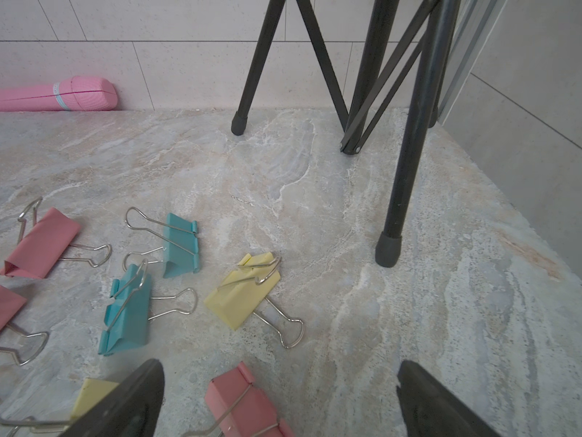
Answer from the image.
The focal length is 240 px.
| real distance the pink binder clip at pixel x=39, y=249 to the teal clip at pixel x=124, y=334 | 111 mm |
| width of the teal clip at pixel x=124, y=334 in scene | 28 mm |
